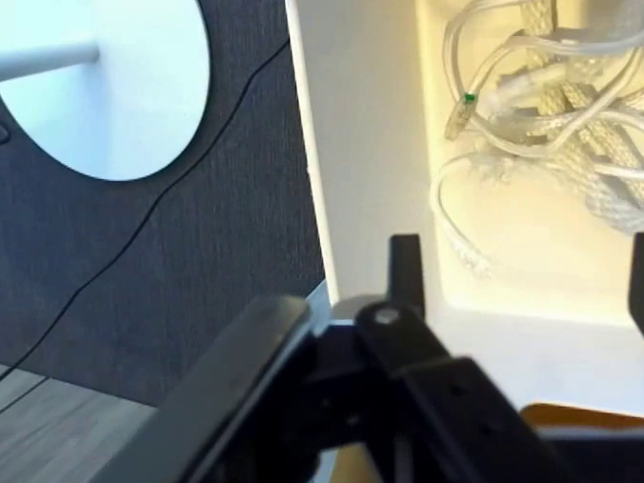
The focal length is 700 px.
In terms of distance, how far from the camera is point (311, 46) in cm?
39.4

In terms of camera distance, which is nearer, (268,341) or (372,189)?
(268,341)

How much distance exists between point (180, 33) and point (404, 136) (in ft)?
3.639

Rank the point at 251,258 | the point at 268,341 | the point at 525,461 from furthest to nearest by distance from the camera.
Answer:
the point at 251,258 > the point at 268,341 > the point at 525,461

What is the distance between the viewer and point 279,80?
4.674 feet

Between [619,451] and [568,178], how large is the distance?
0.397 metres

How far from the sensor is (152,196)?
169.5 cm

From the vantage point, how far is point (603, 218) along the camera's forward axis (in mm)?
459

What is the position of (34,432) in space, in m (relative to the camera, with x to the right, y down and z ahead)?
(-0.712, 0.478, 1.891)

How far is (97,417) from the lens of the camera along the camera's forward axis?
76.10 inches

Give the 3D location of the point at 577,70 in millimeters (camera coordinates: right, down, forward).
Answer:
(164, -110, 429)

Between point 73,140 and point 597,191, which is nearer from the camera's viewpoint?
point 597,191

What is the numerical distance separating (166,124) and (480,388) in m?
1.554

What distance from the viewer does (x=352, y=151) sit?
44.4 cm

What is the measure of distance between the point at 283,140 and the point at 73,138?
554mm

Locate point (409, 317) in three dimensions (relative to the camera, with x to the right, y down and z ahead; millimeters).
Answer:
(16, 14, 125)

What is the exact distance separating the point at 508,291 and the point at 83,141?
55.32 inches

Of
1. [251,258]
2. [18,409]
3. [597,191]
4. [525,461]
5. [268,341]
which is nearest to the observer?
[525,461]

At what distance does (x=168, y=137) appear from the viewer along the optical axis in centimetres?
159.3

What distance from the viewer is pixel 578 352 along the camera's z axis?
0.480 meters

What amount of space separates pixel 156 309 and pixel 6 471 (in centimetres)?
48.8

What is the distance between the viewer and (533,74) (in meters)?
0.442

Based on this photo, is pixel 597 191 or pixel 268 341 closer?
pixel 268 341
